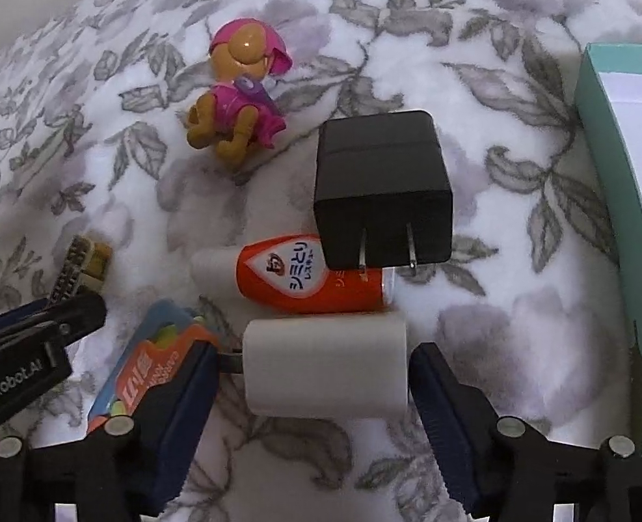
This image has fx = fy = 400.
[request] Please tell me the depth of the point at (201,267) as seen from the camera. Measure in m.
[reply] The point at (201,267) sits about 0.147 m away.
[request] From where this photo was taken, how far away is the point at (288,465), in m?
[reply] Depth: 0.126 m.
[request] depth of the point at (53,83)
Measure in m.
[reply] I'd say 0.290 m.
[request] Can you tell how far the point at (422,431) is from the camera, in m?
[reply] Estimated at 0.119 m.
